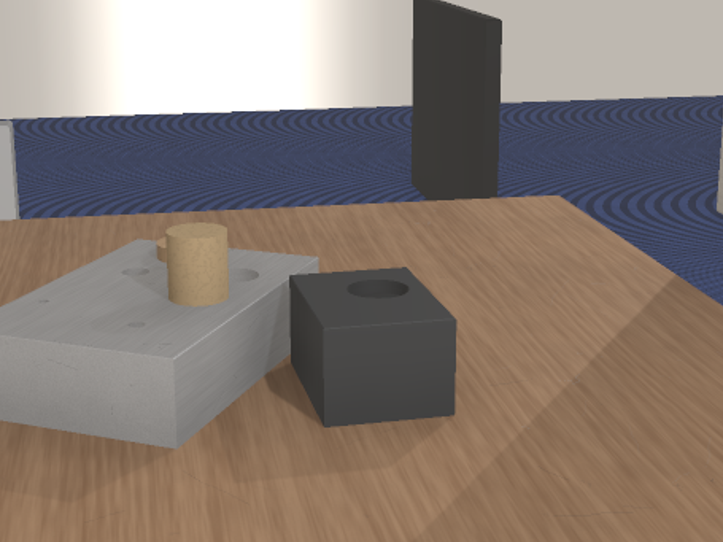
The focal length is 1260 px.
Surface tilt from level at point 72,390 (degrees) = 90
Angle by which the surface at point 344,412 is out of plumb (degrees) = 0
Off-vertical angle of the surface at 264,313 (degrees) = 0
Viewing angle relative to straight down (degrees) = 73
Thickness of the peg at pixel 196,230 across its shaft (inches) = 1
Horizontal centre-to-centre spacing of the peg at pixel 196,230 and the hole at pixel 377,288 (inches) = 3
